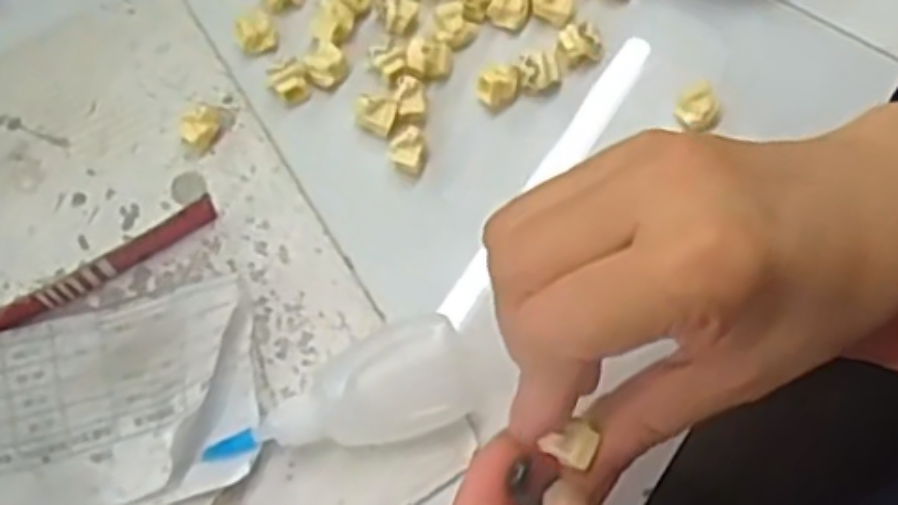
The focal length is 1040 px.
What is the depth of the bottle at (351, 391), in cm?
33.9
